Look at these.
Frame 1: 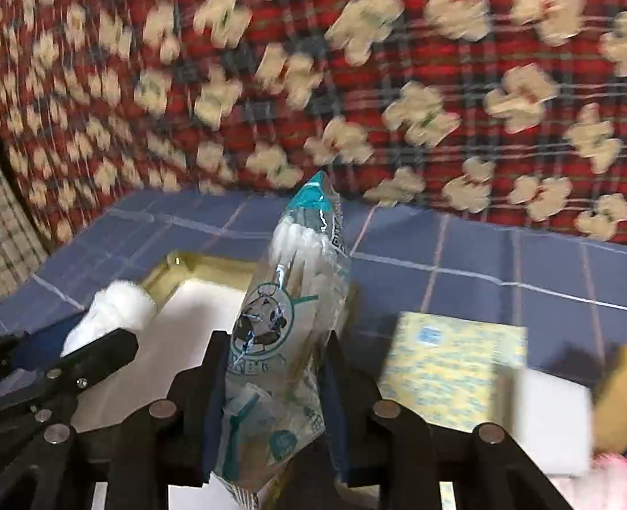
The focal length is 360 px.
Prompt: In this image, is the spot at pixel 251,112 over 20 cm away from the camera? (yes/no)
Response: Yes.

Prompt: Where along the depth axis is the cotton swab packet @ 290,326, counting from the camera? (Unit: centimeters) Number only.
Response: 11.0

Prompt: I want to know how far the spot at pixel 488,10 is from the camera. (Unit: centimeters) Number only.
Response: 23.1

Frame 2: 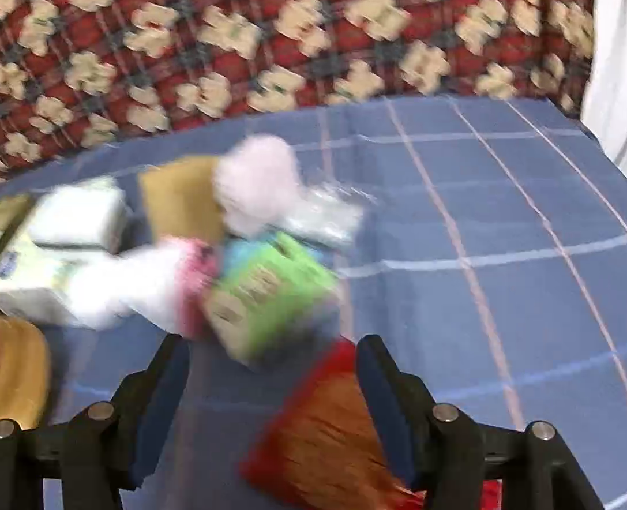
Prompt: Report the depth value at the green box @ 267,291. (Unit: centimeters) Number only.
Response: 18.9

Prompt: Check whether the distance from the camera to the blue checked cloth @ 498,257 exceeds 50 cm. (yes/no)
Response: No.

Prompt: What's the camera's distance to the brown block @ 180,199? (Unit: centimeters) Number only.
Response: 22.4

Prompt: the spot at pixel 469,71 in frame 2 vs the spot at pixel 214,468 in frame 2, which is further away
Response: spot at pixel 469,71 in frame 2

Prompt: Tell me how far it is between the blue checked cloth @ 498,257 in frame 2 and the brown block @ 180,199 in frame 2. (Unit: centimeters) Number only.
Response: 22.5

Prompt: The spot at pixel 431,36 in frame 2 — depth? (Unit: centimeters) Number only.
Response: 37.0

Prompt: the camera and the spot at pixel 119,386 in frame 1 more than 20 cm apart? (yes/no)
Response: Yes.

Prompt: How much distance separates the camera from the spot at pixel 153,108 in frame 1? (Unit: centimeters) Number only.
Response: 42.9

